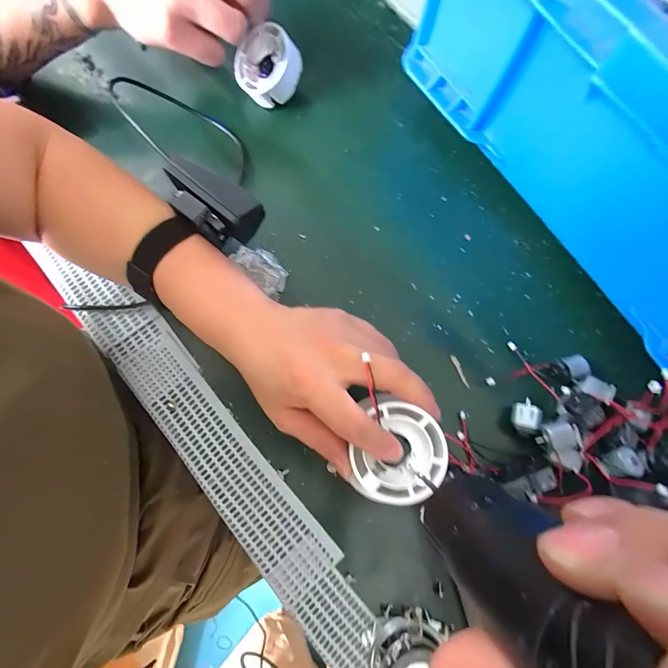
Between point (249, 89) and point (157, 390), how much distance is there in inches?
11.09

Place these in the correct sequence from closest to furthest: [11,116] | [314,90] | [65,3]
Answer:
[11,116]
[65,3]
[314,90]

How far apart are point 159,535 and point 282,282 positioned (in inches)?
9.71

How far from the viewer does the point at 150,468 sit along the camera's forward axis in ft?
0.949

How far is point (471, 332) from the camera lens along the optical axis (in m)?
0.300

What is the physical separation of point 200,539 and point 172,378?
0.166 meters

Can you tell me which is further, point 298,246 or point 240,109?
point 240,109

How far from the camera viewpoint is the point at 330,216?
0.335 m

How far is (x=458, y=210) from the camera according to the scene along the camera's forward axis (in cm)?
32.4

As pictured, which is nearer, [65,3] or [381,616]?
[381,616]

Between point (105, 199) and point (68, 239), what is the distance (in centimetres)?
4.0

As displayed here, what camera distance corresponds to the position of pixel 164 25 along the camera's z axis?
0.867ft

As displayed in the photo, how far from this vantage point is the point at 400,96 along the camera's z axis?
13.15 inches

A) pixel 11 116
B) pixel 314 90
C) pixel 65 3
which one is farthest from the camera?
pixel 314 90

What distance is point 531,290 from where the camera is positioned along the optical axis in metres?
0.309

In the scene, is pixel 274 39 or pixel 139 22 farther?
pixel 274 39

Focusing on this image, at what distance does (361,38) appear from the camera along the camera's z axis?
37.6cm

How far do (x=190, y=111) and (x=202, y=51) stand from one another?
59 millimetres

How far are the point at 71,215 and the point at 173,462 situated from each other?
0.212 m

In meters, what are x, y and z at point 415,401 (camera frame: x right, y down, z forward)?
(0.046, 0.040, 0.199)

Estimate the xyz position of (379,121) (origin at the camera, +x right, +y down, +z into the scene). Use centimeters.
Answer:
(4.2, -19.7, 34.6)

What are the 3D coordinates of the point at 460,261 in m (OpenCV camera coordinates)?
(0.111, -0.062, 0.318)

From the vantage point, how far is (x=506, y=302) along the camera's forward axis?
1.004ft
